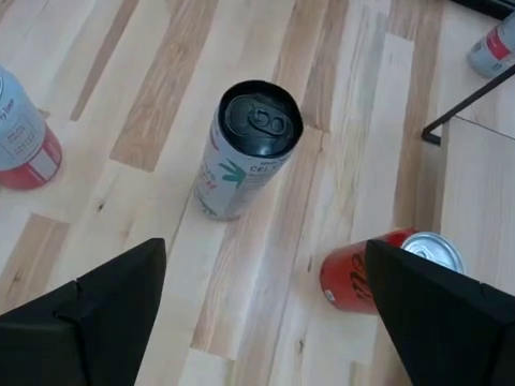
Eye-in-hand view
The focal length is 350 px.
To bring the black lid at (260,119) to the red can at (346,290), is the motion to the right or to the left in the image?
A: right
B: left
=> A
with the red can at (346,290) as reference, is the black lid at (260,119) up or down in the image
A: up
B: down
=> A
